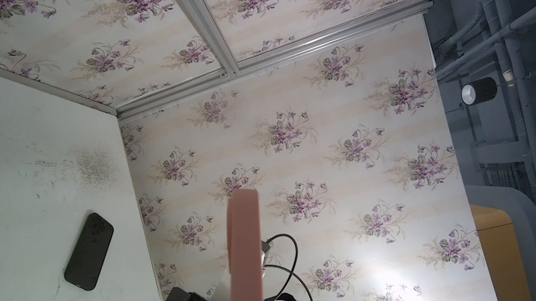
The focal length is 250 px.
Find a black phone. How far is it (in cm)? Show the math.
Location: (84, 266)
Endpoints: (76, 245), (104, 257)
Apparent span = √((104 − 76)² + (257 − 245)²) = 30 px
Physical span ≈ 6.7 cm
Depth = focal length × physical span ÷ apparent span = 250 × 6.7 ÷ 30 = 55.8 cm
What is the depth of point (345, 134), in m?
0.77
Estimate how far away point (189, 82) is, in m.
0.80
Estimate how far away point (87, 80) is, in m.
0.64
